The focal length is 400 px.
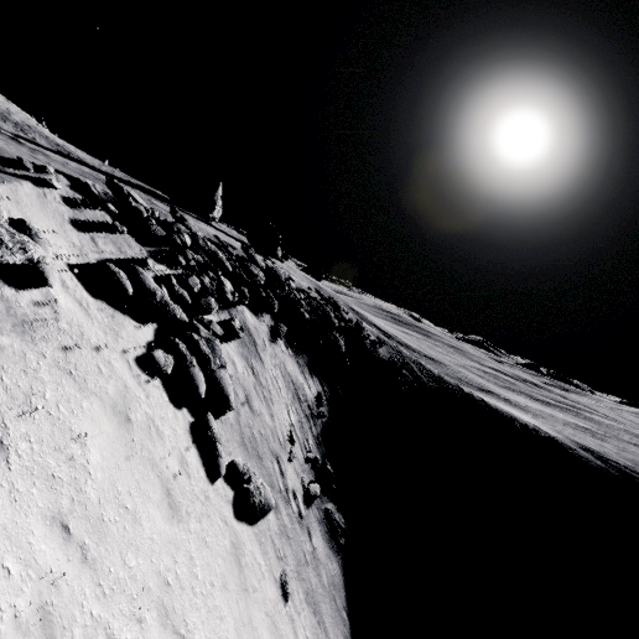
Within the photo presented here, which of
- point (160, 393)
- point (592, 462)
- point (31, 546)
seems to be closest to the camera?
point (31, 546)

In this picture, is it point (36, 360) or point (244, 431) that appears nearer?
point (36, 360)

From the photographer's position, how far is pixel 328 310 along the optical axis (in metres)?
30.5

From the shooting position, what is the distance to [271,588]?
11699mm

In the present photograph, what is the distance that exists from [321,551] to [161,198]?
160 feet

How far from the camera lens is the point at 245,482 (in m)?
13.0

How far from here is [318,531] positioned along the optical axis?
54.3 ft

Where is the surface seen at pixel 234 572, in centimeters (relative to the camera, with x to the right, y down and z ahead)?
(-224, 654, 1023)

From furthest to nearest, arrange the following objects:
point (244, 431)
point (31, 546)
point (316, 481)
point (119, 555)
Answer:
point (316, 481) > point (244, 431) > point (119, 555) > point (31, 546)

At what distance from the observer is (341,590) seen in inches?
629

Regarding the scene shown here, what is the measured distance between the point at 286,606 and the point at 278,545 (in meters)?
1.64

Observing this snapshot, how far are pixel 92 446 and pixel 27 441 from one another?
132 centimetres

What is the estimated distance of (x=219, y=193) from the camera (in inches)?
2334

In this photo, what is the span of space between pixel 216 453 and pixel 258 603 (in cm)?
402

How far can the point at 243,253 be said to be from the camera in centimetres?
2777

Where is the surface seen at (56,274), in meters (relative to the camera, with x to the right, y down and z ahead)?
(-5.92, -1.01, 8.46)

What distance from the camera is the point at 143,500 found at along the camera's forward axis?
8068 mm

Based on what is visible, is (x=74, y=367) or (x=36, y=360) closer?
(x=36, y=360)

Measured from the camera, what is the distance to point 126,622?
6.45 metres

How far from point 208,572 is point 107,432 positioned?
166 inches

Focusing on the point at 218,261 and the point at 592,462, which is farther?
the point at 592,462

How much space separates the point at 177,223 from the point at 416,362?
31.7 m

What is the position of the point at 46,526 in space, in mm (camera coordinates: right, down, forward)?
(-4126, 3115, 5748)
